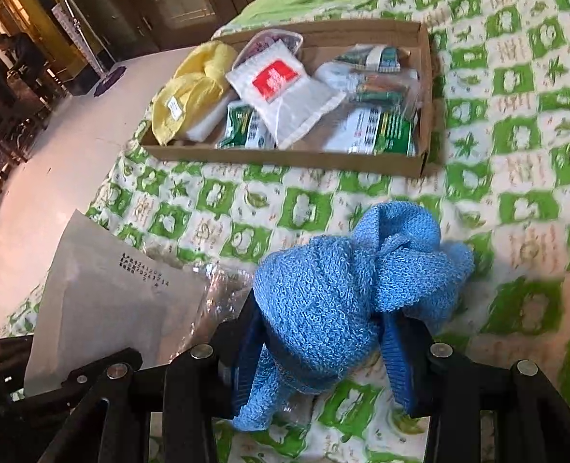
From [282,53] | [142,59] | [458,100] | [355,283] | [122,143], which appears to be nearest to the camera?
[355,283]

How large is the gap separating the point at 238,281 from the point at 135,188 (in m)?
0.19

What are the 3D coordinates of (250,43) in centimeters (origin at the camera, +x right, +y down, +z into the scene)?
(-5.1, -24.0, 32.8)

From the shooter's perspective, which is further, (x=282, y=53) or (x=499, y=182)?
(x=282, y=53)

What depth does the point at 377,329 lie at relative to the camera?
94 millimetres

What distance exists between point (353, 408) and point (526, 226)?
0.540ft

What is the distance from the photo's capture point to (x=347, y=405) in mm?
168

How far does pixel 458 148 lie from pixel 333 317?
0.22 metres

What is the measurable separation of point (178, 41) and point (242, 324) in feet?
6.79

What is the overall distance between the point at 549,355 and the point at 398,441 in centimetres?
10.0

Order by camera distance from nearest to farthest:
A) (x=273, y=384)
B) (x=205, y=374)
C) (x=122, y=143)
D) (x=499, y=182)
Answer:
(x=205, y=374) → (x=273, y=384) → (x=499, y=182) → (x=122, y=143)

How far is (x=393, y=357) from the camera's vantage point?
8.2 cm

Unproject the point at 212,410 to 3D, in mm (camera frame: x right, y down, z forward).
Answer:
(-20, 47, 67)

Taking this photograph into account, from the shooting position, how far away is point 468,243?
183 millimetres

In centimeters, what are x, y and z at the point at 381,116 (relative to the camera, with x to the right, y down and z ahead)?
(8.5, -10.3, 24.2)

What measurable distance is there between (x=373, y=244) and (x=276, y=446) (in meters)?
0.17

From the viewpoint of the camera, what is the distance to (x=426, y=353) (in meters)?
0.07

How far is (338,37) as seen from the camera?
32.4 cm

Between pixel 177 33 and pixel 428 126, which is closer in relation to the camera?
pixel 428 126

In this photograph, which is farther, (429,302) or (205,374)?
(429,302)

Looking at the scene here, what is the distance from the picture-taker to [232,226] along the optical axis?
0.28 meters

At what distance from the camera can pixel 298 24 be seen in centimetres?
32.6

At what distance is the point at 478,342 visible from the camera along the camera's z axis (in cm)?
14.2
